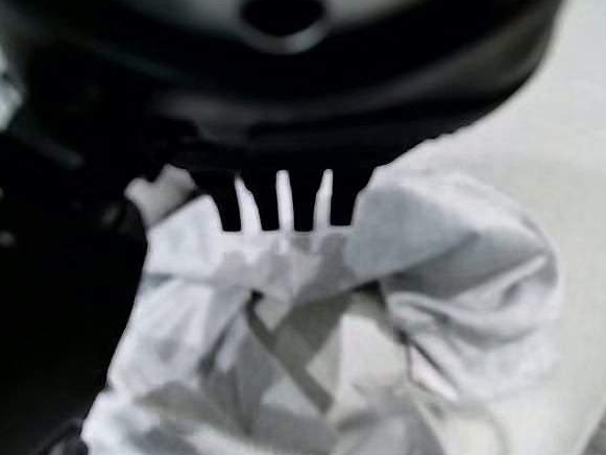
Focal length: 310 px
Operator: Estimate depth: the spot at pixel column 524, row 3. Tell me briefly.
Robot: Its depth is about 5.4 cm.
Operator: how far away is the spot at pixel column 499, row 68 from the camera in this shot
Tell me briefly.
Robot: Maybe 6.4 cm.
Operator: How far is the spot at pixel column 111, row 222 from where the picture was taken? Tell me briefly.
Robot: About 6.3 cm.
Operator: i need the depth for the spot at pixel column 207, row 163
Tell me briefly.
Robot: It's 7.1 cm away.
